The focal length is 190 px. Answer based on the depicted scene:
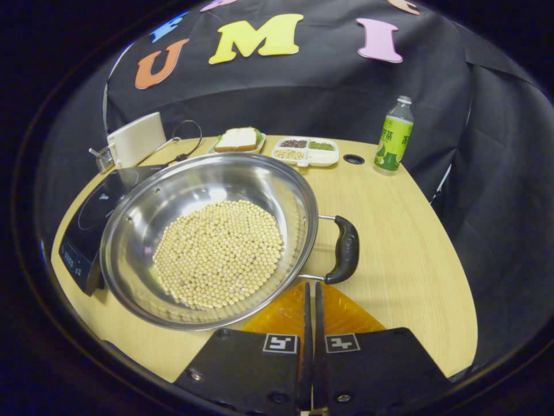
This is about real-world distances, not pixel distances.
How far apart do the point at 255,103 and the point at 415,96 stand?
624mm

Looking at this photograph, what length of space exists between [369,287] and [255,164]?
0.233 metres

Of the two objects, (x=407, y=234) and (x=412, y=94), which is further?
(x=412, y=94)

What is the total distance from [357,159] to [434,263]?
1.112 ft

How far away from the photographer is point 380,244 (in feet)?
0.741

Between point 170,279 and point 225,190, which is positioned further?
point 225,190

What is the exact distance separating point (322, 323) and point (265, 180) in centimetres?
20.9

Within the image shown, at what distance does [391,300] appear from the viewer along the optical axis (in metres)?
0.160

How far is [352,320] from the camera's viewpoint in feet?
0.258

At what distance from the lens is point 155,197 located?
0.809 feet

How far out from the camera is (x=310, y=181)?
355 mm

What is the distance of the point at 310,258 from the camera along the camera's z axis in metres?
0.220

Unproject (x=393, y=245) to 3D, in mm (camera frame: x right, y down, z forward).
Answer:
(163, 60, 222)

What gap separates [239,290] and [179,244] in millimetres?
110

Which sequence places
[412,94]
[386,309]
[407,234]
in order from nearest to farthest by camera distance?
[386,309] → [407,234] → [412,94]

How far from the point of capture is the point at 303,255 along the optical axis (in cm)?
13.4

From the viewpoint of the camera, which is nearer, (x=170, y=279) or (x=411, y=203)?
(x=170, y=279)

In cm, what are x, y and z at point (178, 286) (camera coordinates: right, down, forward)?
(-11.9, 9.8, 17.5)

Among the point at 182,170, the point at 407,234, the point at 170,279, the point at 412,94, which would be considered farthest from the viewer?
the point at 412,94

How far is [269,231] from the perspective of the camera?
222 mm

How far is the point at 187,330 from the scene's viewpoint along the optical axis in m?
0.091

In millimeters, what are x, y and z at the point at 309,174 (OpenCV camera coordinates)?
(66, -80, 376)

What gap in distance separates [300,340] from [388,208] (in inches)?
11.55
